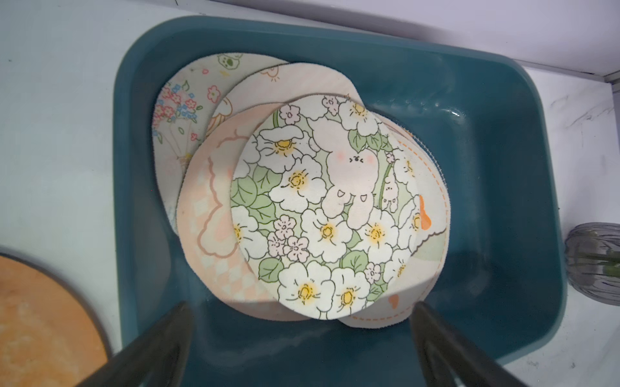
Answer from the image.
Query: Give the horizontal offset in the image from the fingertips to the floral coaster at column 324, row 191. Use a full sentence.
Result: The sideways correction needed to align the end effector with the floral coaster at column 324, row 191 is 0.6 inches to the right.
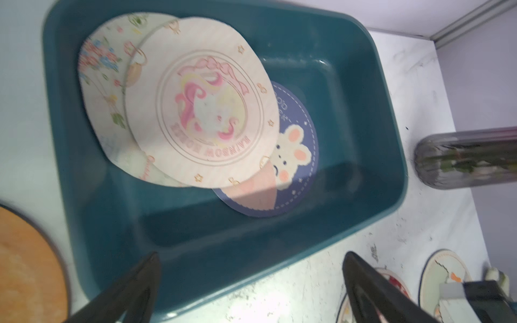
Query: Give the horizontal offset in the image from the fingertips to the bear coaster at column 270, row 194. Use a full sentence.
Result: The sideways correction needed to align the end effector with the bear coaster at column 270, row 194 is 0.7 inches to the right.
